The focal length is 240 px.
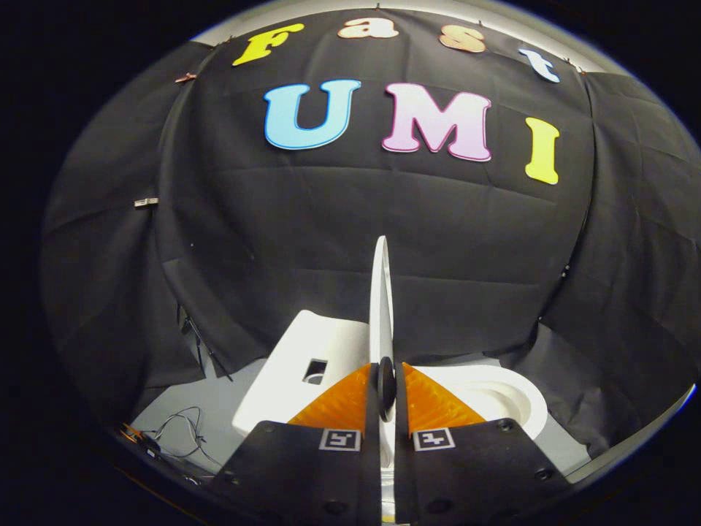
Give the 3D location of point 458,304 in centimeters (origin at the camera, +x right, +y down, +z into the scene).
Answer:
(43.8, 19.7, 88.3)

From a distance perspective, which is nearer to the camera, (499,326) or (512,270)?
(512,270)

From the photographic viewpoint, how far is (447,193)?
706 millimetres

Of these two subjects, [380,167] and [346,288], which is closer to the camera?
[380,167]

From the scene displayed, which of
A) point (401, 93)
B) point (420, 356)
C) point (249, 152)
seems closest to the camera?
point (401, 93)

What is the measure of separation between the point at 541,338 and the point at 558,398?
1.463 ft

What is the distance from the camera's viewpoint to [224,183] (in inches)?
30.23

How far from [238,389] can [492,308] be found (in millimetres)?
1366

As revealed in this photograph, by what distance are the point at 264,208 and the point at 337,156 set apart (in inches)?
13.02

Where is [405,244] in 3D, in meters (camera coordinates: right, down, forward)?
(0.190, -0.075, 0.801)

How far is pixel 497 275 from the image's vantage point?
0.801m

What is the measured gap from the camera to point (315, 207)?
78.0 centimetres

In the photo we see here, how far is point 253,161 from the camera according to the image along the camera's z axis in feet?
2.391

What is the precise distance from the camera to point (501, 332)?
0.938m

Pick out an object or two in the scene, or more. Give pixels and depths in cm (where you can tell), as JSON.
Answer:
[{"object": "white cistern", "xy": [299, 358]}, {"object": "white toilet lid", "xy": [380, 300]}, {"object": "dark rod", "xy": [196, 340], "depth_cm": 98.6}]

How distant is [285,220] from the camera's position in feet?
2.657

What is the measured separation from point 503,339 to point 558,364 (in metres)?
0.394

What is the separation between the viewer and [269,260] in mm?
882
